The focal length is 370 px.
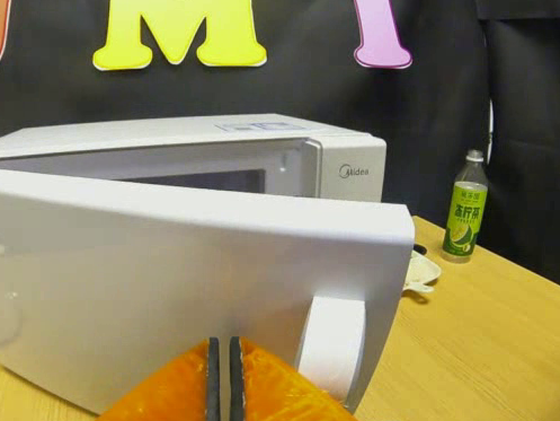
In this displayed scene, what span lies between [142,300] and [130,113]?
1.689ft

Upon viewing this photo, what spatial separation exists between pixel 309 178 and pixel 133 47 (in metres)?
0.465

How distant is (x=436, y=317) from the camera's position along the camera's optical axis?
409 millimetres

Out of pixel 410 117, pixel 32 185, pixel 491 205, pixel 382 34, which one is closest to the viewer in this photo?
pixel 32 185

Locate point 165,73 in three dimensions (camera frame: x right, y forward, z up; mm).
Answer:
(-199, 570, 273)

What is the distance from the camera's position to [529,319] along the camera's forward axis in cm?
39.6

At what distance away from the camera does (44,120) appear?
0.491 m

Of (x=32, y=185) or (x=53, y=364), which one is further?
(x=53, y=364)

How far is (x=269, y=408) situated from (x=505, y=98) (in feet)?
3.317

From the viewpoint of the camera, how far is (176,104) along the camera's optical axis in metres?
0.593

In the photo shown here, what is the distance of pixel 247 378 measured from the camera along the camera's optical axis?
4.33 inches

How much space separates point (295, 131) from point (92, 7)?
1.609 ft

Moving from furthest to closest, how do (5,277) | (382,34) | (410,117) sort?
(410,117) → (382,34) → (5,277)

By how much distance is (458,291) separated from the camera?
0.472m

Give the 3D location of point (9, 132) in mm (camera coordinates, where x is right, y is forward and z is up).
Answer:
(-448, 464, 142)

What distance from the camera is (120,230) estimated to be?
13.5cm

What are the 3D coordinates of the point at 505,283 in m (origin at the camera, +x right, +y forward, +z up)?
(0.372, 0.497, -0.140)

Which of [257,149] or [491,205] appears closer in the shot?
[257,149]

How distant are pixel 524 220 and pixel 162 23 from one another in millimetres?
1004

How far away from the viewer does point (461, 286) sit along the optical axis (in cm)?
48.8

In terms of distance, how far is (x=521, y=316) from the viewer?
0.406 meters

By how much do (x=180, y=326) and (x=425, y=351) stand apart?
0.988ft

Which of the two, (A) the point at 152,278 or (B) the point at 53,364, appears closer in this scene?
(A) the point at 152,278
